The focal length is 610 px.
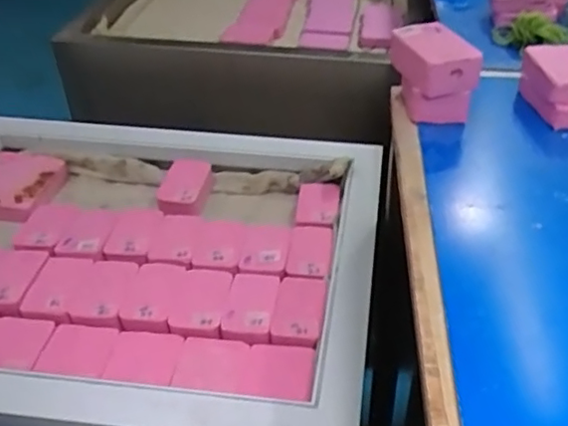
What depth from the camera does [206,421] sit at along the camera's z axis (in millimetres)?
449

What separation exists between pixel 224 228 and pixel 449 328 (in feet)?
1.210

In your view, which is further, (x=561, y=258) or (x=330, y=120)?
(x=330, y=120)

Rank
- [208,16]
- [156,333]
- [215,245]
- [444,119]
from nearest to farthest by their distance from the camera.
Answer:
1. [444,119]
2. [156,333]
3. [215,245]
4. [208,16]

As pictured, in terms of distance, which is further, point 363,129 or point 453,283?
point 363,129

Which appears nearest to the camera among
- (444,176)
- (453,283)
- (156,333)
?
(453,283)

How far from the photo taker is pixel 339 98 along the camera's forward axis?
871 millimetres

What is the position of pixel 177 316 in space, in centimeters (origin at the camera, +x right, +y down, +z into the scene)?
(-9.4, 9.2, 55.0)

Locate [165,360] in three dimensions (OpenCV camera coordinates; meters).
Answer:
(-0.101, 0.127, 0.531)

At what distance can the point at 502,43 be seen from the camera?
0.624 meters

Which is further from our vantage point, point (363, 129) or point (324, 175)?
point (363, 129)

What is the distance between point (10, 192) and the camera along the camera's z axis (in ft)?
2.294

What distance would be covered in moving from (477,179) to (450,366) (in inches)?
6.39

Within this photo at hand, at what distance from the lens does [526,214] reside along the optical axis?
38.2 cm

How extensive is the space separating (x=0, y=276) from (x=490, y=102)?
0.479m

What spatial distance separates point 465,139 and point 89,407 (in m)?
0.347

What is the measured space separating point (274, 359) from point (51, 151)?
0.408 metres

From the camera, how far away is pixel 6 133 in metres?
0.768

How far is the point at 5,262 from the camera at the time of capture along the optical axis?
2.012ft

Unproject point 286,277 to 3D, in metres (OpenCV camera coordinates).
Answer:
(0.003, 0.062, 0.588)

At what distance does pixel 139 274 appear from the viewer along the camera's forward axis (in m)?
0.592

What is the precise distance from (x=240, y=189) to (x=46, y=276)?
242 mm

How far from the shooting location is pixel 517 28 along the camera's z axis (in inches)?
23.37
